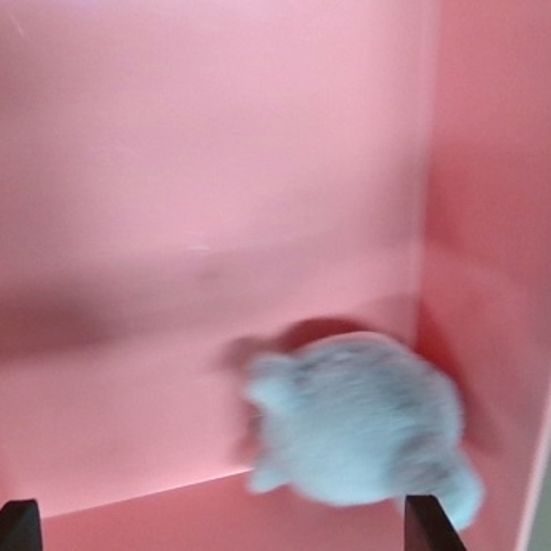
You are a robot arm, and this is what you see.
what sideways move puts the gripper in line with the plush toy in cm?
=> 5 centimeters right
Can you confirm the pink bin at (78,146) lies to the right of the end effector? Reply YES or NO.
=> NO
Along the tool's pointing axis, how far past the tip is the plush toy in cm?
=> roughly 10 centimeters
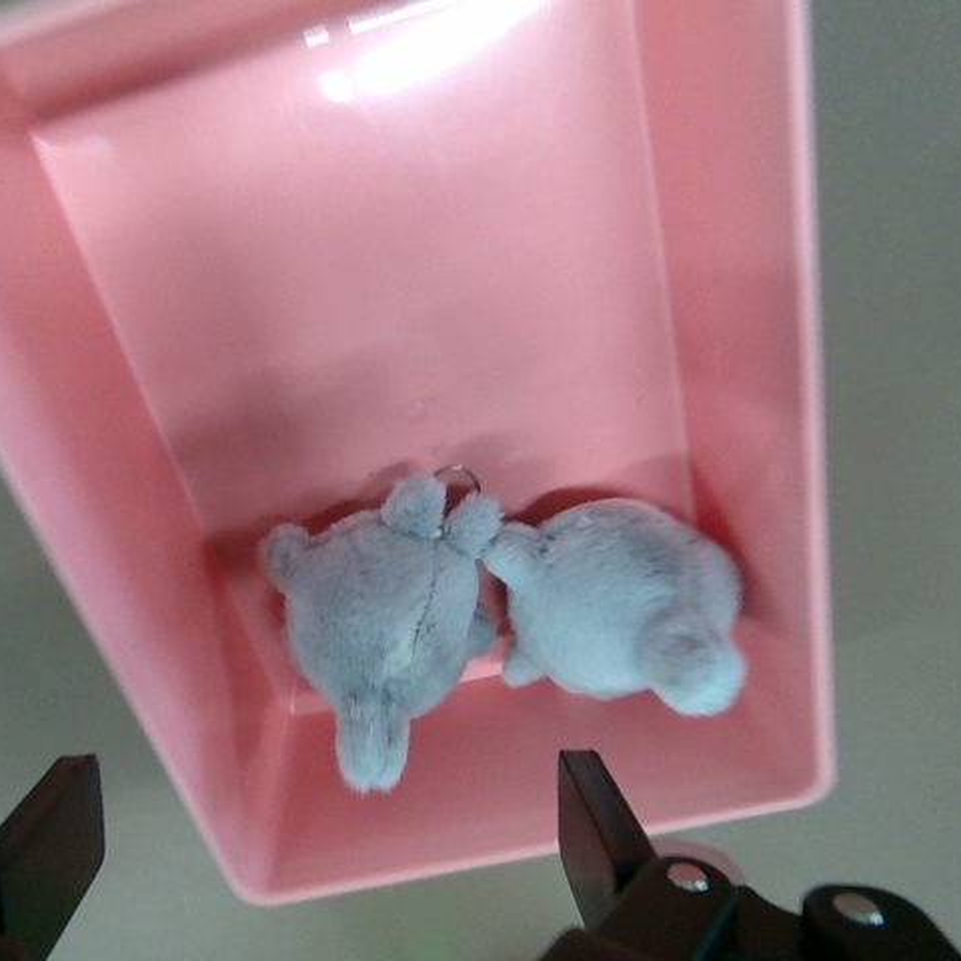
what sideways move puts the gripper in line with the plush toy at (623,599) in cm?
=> 10 centimeters right
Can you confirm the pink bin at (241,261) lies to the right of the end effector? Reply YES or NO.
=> NO
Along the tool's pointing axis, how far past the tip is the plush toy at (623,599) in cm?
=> roughly 13 centimeters
